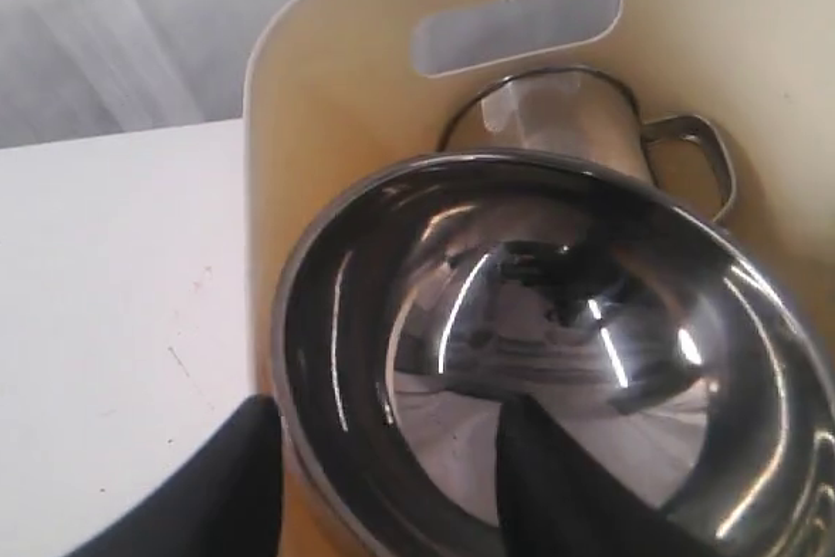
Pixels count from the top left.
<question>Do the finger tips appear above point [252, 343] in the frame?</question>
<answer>no</answer>
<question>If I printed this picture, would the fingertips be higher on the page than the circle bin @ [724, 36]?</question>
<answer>no</answer>
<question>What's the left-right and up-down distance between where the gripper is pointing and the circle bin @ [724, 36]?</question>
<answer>right by 11.6 cm / up by 5.9 cm</answer>
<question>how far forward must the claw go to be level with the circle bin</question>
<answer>15.2 cm</answer>
